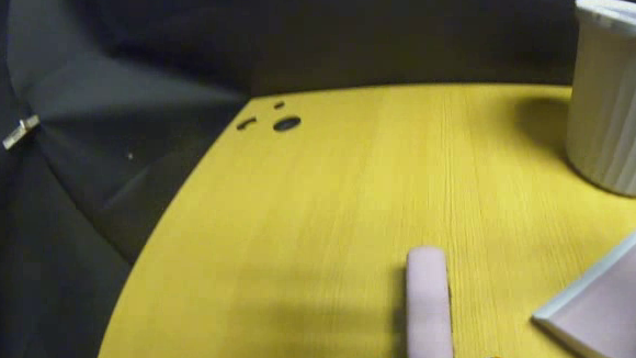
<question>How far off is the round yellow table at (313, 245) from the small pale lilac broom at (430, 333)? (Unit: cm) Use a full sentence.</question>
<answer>Going straight from the small pale lilac broom at (430, 333) to the round yellow table at (313, 245) covers 20.0 centimeters.</answer>
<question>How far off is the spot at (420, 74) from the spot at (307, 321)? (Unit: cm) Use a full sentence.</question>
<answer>Going straight from the spot at (307, 321) to the spot at (420, 74) covers 47.7 centimeters.</answer>
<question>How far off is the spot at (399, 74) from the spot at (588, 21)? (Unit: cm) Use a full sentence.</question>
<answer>Going straight from the spot at (588, 21) to the spot at (399, 74) covers 36.0 centimeters.</answer>
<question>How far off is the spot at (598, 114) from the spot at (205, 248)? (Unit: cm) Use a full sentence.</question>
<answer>Going straight from the spot at (205, 248) to the spot at (598, 114) covers 48.6 centimeters.</answer>
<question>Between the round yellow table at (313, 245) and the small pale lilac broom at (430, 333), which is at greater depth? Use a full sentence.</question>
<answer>Of the round yellow table at (313, 245) and the small pale lilac broom at (430, 333), the more distant from the viewpoint is the round yellow table.</answer>
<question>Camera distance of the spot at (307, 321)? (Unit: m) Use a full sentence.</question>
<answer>Along the camera's viewing axis, the spot at (307, 321) is 0.303 meters out.</answer>
